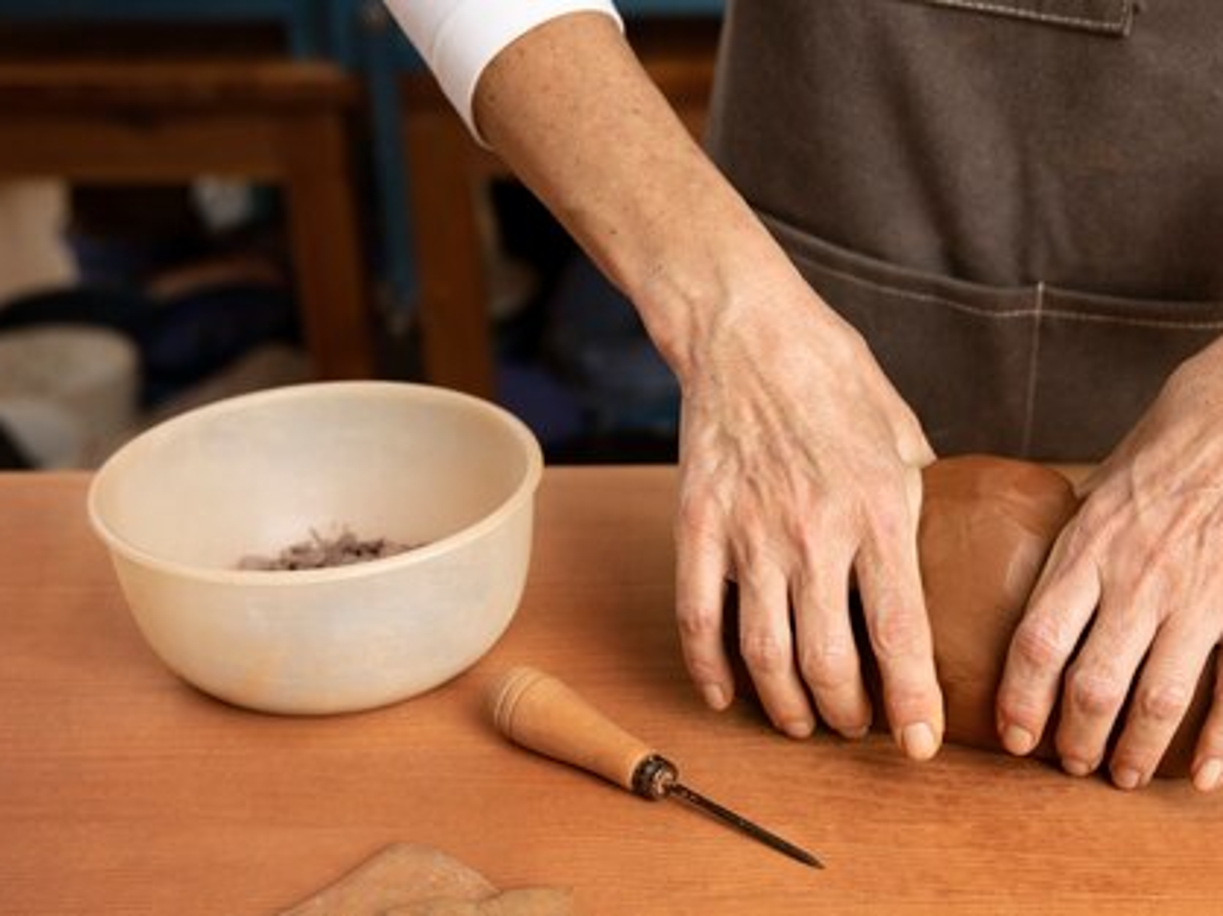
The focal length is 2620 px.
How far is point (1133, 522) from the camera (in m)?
0.885
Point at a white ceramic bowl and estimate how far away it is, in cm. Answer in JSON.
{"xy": [320, 490], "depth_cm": 101.0}
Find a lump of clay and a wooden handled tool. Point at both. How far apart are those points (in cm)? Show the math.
Lump of clay: pixel (990, 595), depth ≈ 89.6 cm
Wooden handled tool: pixel (604, 747), depth ≈ 88.6 cm
Difference across the image ≈ 14.1 cm
Depth difference = 89.6 - 88.6 = 1.0 cm
Straight-line distance = √(difference across the image² + depth difference²) = √(14.1² + 1.0²) = 14.1 cm
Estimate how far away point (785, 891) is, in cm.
84.6
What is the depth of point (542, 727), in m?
0.897
